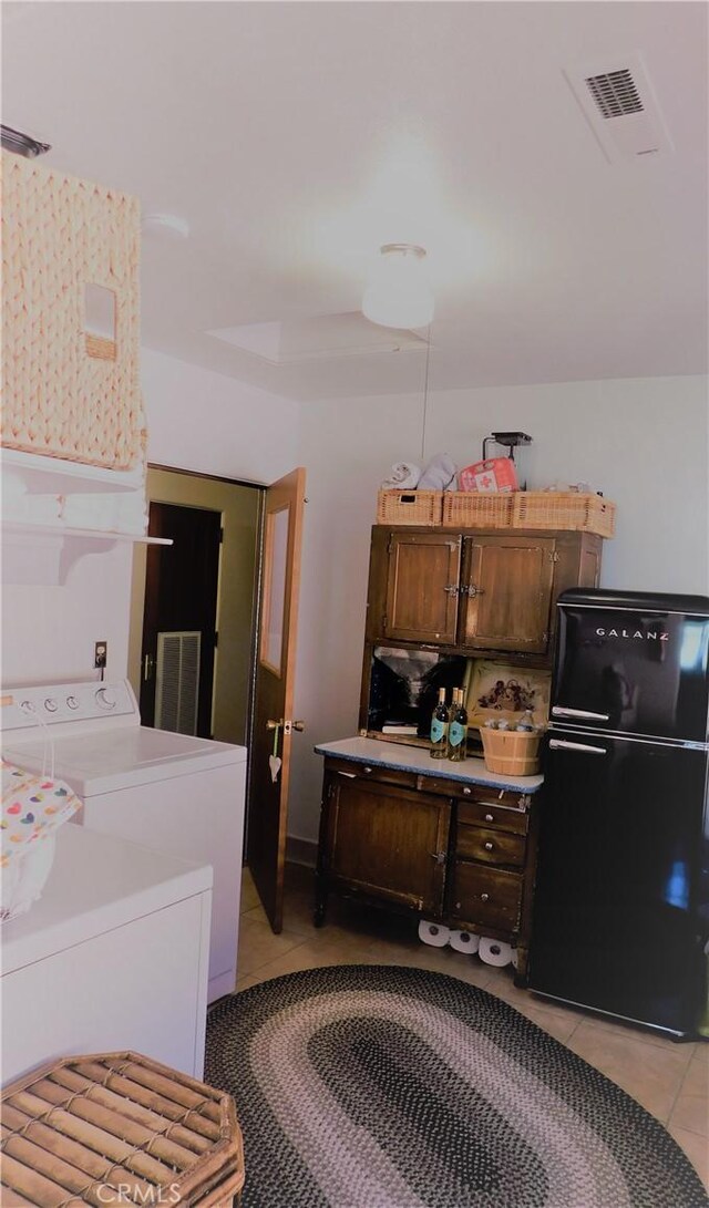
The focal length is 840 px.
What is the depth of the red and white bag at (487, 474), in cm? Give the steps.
Opposite edges: (457, 477), (517, 476)
Actual size: about 25.8 cm
Size in pixels = sqrt((517 - 457)^2 + (477 - 476)^2) = 60 px
Distance = focal length * actual size / size in pixels = 840 * 25.8 / 60 = 361.2 cm
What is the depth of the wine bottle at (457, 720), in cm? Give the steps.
Opposite edges: (460, 687), (456, 761)
Actual size: about 31.4 cm
Size in pixels = sqrt((460 - 456)^2 + (761 - 687)^2) = 74 px
Distance = focal length * actual size / size in pixels = 840 * 31.4 / 74 = 356.4 cm
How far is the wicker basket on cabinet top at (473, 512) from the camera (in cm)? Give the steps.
Opposite edges: (442, 509), (511, 512)
Actual size: about 29.9 cm
Size in pixels = sqrt((511 - 442)^2 + (512 - 509)^2) = 69 px
Distance = focal length * actual size / size in pixels = 840 * 29.9 / 69 = 364.0 cm
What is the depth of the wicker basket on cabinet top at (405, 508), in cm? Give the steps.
Opposite edges: (376, 506), (442, 509)
Actual size: about 29.7 cm
Size in pixels = sqrt((442 - 376)^2 + (509 - 506)^2) = 66 px
Distance = focal length * actual size / size in pixels = 840 * 29.7 / 66 = 378.0 cm
